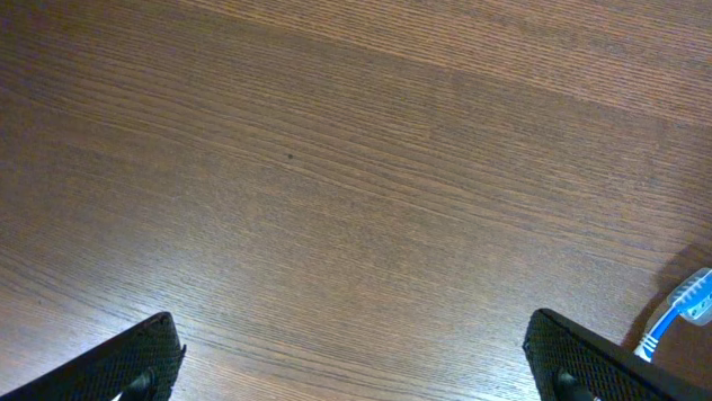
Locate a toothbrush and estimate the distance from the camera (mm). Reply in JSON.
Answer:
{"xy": [678, 312], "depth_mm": 253}

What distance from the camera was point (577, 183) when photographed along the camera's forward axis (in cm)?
26.3

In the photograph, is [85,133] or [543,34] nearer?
[543,34]

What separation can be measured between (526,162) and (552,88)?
0.06 meters

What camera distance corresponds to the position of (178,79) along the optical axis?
11.41 inches

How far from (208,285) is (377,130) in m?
0.19

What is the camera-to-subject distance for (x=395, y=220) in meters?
0.28

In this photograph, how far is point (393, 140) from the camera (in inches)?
10.83

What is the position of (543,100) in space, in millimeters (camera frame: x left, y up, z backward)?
(-134, 71, -260)

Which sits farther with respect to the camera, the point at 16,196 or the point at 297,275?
the point at 16,196

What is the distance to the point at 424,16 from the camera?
10.40 inches

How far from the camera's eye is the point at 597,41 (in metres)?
0.25

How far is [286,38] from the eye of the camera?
0.28 meters

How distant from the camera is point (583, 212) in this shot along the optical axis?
0.26 metres

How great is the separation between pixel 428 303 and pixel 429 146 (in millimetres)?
121

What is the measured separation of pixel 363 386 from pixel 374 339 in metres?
0.04

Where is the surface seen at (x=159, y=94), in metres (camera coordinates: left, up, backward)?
(0.158, 0.086, -0.293)

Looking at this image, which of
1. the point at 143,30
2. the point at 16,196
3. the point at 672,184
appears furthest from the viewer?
the point at 16,196
